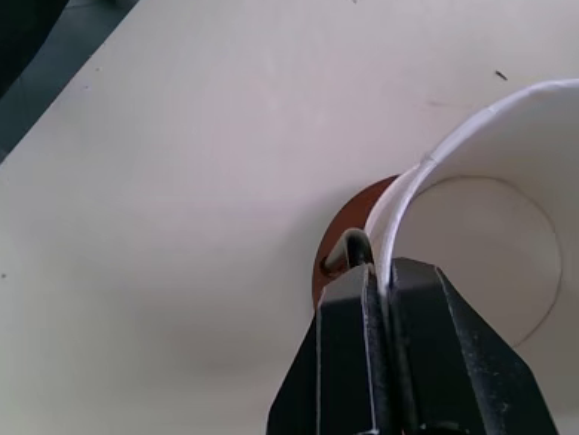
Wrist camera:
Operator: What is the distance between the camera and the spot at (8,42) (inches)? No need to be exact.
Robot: 17 in.
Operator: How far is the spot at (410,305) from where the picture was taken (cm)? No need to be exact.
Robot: 7 cm.
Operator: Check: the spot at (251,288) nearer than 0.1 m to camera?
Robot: No.
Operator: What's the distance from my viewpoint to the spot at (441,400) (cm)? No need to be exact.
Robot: 6 cm.
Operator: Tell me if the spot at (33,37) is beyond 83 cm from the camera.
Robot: No.
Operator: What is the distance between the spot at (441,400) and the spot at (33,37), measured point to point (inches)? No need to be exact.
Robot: 19 in.
